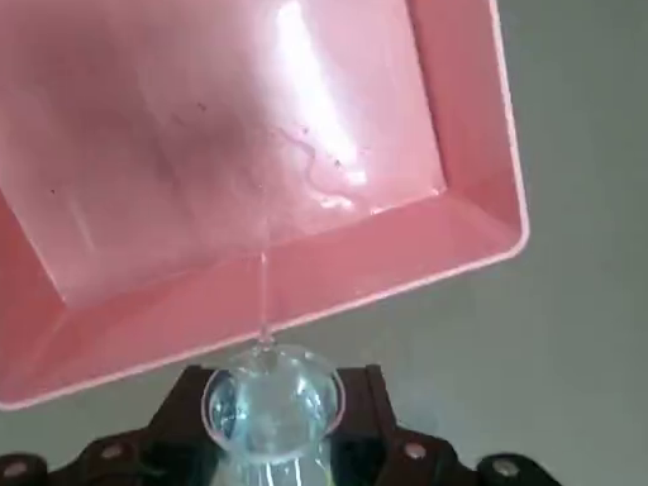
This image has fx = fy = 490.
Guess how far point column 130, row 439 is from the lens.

10.6 centimetres.

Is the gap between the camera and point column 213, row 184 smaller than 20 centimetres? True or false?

False.

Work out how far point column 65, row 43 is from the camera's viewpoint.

29.7 centimetres.

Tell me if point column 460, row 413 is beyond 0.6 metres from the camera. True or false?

False.

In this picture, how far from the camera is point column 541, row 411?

46.3 centimetres.

